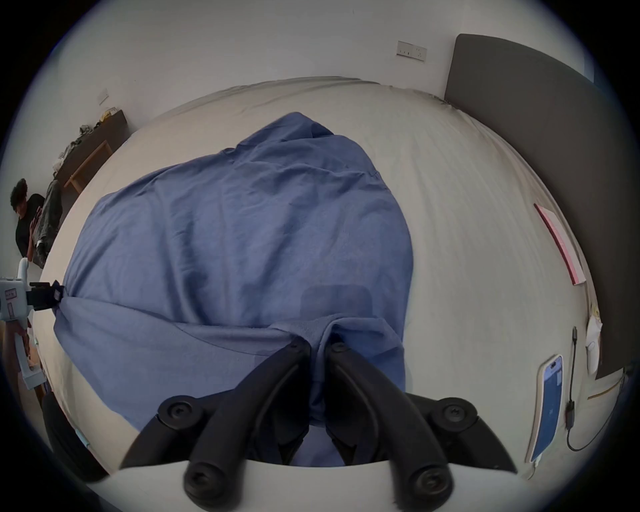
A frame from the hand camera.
Work out which of the spot at (444, 331) and the spot at (472, 198) is closer to the camera. The spot at (444, 331) is in front.
does the spot at (309, 152) sit closer to the lens than the spot at (206, 114) does
Return a boolean. true
The spot at (264, 147) — depth? It's about 21.8 cm away.
Along the viewing direction, how far away is the spot at (319, 168)? Roughly 20.4 cm.
the spot at (447, 198) further than 50 cm from cam
Return a boolean. false
For the log: distance between the spot at (264, 147) and the spot at (472, 198)? About 31.0 cm, straight-line.
